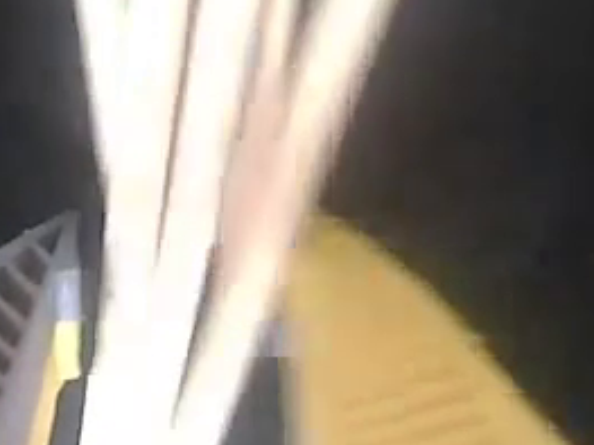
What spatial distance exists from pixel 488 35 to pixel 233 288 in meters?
0.041

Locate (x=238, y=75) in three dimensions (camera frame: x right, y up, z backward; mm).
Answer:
(-6, 15, -108)

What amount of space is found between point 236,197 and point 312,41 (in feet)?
0.067

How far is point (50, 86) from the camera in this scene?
117 millimetres

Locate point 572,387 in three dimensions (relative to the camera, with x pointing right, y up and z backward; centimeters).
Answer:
(3.5, -2.1, -14.1)

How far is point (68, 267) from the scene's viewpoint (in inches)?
4.55

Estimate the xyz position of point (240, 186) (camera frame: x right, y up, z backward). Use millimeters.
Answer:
(-6, 4, -117)

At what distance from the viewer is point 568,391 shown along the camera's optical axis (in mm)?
141

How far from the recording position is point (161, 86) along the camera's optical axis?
109mm

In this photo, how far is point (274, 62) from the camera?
11.0cm

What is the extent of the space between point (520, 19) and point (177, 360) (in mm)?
57

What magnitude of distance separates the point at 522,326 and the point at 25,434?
0.211 ft

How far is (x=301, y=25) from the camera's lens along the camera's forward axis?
0.109 m

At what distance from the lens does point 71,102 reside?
11.7 cm

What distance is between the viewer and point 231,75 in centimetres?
10.8

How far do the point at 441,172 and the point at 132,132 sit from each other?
0.037m

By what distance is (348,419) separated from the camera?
9.8cm
